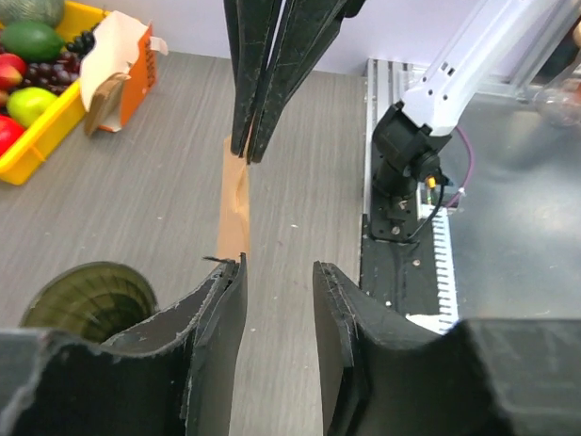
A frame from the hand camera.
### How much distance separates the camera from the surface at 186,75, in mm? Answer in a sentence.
The depth of the surface at 186,75 is 690 millimetres.

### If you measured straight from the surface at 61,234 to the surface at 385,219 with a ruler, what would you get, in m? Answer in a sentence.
The distance from the surface at 61,234 to the surface at 385,219 is 0.46 metres.

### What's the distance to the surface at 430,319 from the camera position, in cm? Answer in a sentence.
Relative to the camera, the surface at 430,319 sits at a depth of 47 centimetres.

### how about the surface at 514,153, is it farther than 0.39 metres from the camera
yep

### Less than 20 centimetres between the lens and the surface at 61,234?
nope

